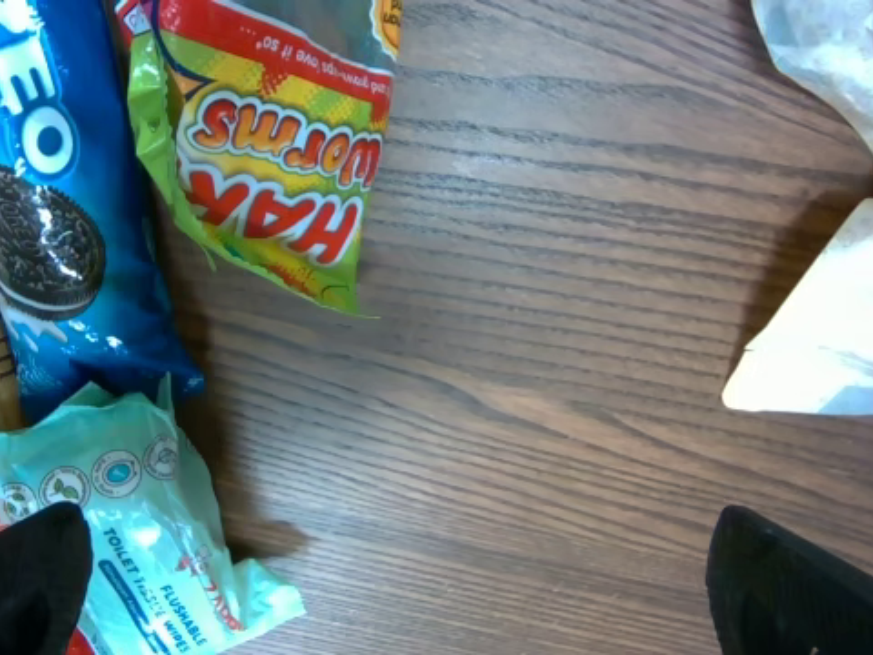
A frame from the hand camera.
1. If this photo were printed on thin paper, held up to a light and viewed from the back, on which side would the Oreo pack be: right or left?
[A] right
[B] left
A
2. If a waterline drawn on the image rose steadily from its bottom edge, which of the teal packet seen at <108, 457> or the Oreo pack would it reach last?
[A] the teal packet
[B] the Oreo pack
B
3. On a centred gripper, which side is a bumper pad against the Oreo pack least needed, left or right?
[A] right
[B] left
A
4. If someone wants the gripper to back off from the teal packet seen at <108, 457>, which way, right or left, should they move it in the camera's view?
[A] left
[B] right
B
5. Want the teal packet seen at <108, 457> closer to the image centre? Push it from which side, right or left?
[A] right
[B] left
B
